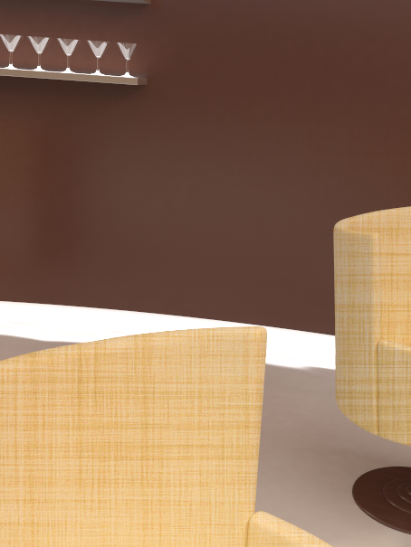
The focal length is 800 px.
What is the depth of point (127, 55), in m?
4.130
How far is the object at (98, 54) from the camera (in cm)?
420.2
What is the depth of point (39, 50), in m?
4.139
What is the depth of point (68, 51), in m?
4.138
